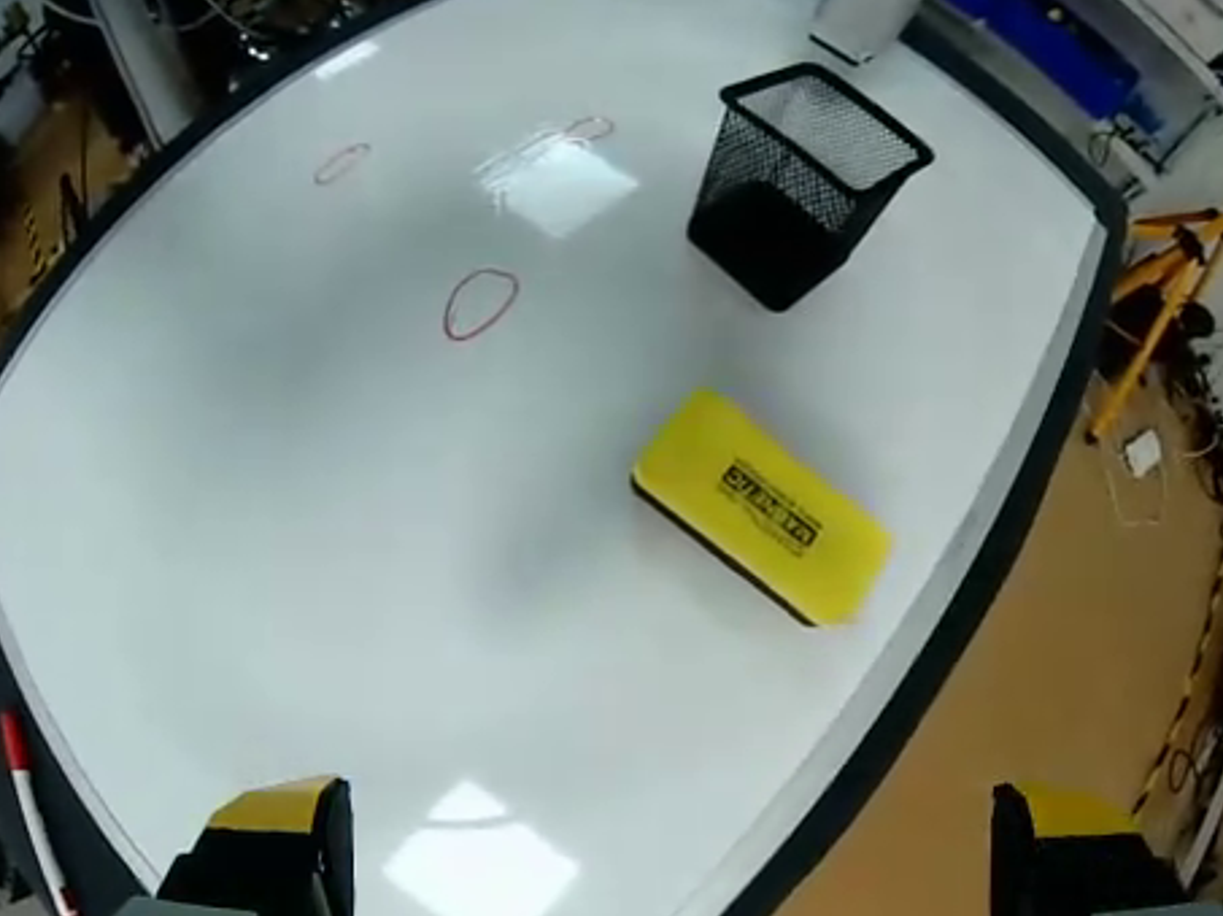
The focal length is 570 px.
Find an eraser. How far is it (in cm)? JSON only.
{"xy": [759, 506], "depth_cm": 22.8}
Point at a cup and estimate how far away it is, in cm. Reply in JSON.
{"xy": [800, 179], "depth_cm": 19.1}
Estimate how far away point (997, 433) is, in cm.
29.2
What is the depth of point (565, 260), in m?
0.260
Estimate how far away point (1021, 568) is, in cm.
121.4
